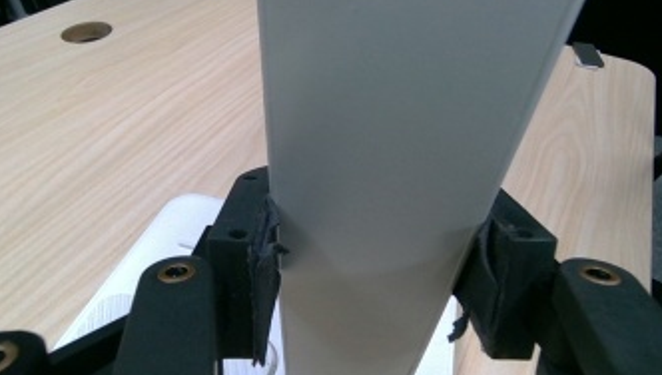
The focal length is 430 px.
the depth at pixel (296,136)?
0.075 meters
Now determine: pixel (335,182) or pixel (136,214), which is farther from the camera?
pixel (136,214)
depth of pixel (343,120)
0.071 meters
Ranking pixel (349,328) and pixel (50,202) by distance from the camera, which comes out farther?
pixel (50,202)
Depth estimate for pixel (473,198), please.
0.077 meters
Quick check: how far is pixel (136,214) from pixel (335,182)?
0.223 meters
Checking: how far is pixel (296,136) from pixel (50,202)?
0.261 meters
